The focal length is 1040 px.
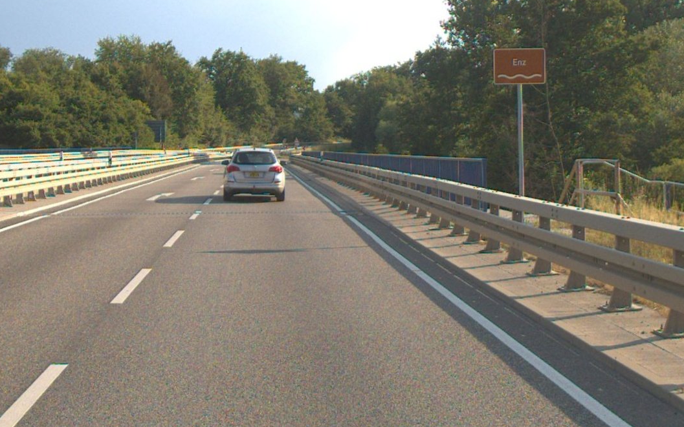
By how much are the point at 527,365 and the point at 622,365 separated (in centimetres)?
67

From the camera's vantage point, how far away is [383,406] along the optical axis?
6.23m

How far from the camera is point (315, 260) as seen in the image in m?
14.3

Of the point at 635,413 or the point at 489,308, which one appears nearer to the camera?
the point at 635,413

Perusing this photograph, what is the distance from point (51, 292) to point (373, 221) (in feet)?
37.3

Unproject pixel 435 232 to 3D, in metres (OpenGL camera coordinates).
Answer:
(1.57, -0.31, -17.94)

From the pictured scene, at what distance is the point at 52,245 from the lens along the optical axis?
1575 centimetres

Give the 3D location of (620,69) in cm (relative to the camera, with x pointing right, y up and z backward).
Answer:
(1613, 800, -6124)

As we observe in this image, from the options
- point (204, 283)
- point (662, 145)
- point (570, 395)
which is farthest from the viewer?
point (662, 145)

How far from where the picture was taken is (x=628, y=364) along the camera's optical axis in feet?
24.6

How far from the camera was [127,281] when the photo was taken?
11685 mm

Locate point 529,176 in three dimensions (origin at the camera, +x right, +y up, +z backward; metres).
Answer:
(10.26, 1.95, -57.85)

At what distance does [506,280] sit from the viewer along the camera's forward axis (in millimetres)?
11757

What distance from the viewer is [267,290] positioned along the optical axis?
36.6 ft

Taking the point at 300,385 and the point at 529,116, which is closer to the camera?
the point at 300,385

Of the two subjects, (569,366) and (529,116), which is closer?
(569,366)

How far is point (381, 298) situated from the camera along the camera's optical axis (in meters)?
10.8

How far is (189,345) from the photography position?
8.04 metres

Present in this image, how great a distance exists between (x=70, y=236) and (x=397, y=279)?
7152 mm

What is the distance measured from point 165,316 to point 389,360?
2640mm

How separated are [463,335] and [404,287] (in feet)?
9.97

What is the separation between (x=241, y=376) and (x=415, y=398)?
123 cm

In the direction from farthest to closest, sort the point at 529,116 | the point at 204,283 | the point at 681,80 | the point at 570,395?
the point at 681,80 → the point at 529,116 → the point at 204,283 → the point at 570,395
